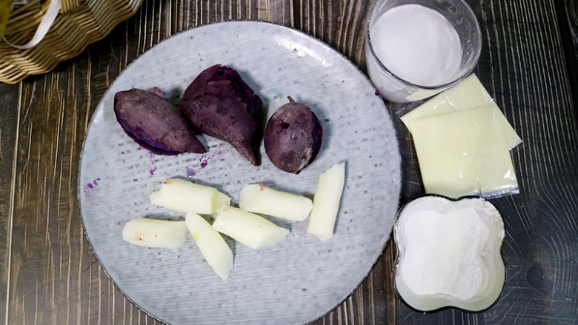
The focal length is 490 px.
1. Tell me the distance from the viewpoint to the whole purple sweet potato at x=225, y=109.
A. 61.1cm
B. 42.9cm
B
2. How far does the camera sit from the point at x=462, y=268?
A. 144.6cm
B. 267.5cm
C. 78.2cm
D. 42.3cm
D
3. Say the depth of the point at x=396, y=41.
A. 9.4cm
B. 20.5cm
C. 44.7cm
C
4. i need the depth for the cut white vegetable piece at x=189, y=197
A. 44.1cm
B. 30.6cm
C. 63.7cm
A
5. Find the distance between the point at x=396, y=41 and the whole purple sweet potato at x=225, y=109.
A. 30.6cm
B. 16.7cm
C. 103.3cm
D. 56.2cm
B
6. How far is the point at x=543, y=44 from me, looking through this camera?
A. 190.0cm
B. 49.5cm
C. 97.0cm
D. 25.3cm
B
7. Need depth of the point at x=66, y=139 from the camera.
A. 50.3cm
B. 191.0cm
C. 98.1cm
A
